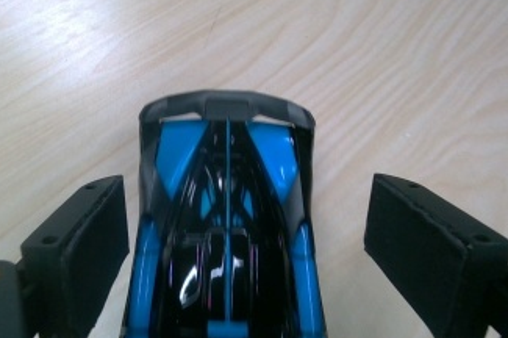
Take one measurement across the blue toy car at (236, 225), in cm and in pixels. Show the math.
Physical size: about 6.0 cm
Opposite edges: (139, 225), (309, 226)
Size in pixels = sqrt((309 - 139)^2 + (226 - 225)^2) = 170 px
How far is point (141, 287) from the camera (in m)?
0.109
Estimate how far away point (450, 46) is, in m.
0.210
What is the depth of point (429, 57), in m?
0.204
